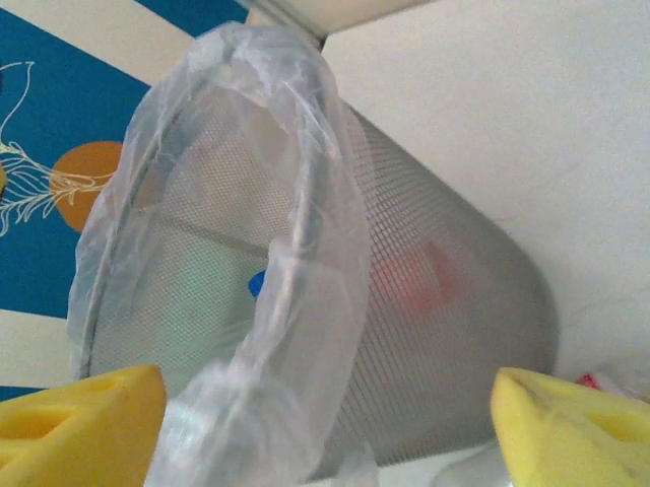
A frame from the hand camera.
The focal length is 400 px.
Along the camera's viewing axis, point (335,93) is 14.6cm out.
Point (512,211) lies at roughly 37.0cm from the camera.
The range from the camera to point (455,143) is 44.5cm.
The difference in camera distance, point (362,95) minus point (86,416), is 53.8cm.
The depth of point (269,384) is 11.1cm.
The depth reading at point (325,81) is 14.4cm.
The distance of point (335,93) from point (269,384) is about 10.2cm.
